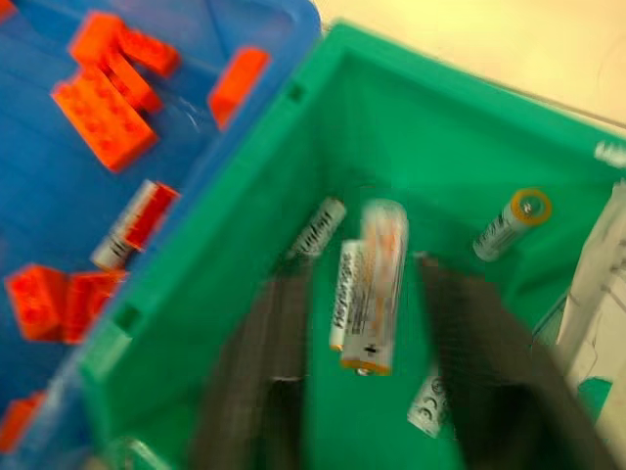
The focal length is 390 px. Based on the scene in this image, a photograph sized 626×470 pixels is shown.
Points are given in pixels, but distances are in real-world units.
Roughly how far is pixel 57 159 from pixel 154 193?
87 mm

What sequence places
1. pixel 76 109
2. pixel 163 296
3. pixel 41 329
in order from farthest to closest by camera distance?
pixel 76 109
pixel 41 329
pixel 163 296

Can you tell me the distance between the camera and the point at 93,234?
21.7cm

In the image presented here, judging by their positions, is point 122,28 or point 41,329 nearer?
point 41,329

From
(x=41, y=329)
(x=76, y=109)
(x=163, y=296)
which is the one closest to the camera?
(x=163, y=296)

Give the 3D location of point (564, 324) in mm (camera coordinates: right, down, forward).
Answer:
(77, 27, 115)

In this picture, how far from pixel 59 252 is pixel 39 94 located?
11.1 cm

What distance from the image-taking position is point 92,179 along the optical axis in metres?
0.226

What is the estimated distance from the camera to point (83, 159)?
0.755 ft

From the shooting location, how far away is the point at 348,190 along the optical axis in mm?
204

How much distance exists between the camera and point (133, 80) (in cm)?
22.7

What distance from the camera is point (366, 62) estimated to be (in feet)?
0.443

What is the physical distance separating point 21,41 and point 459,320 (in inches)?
13.05

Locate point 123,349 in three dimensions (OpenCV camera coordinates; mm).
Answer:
(-54, 33, 112)

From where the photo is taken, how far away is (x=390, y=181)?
201 millimetres

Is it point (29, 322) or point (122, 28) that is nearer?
point (29, 322)

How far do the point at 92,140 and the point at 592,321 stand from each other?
246 mm

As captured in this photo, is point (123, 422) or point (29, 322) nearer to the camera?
point (123, 422)

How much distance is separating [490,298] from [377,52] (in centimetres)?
9.7

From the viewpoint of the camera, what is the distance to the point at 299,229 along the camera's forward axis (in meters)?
0.195

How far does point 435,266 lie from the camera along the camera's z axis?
0.087 m

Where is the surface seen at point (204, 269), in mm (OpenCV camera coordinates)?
(-34, 11, 127)

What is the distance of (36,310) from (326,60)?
0.569 feet
